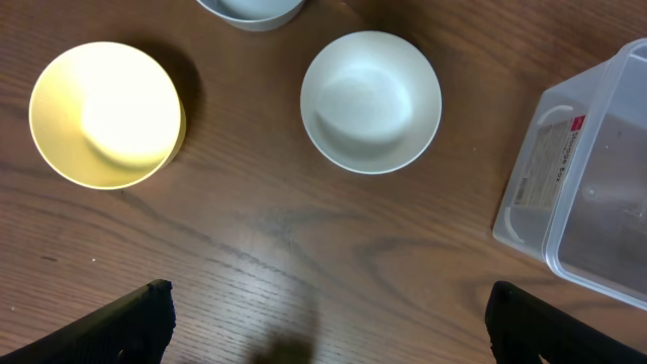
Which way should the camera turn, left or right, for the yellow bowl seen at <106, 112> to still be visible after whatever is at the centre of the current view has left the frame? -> left
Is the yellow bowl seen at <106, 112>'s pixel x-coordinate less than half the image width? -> yes
